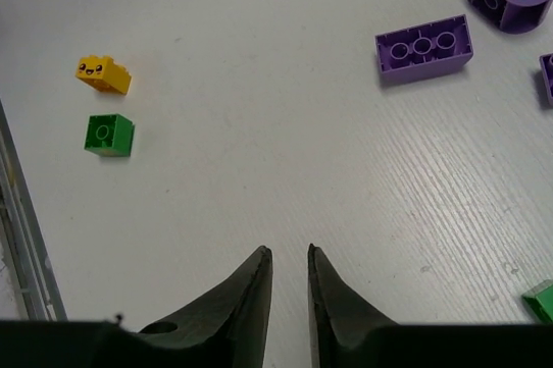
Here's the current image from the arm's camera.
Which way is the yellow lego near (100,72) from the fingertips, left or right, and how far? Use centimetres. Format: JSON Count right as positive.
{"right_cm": -17.6}
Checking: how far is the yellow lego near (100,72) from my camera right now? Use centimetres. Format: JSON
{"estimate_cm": 34.8}
